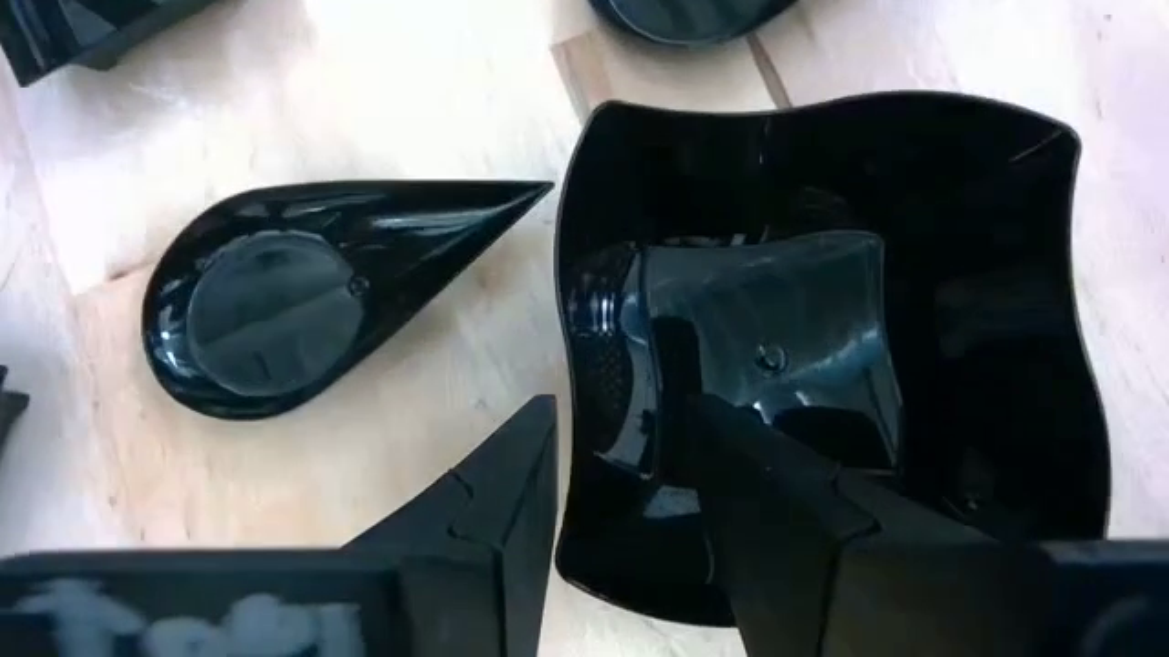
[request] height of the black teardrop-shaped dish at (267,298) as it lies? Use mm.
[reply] It's 19 millimetres tall.
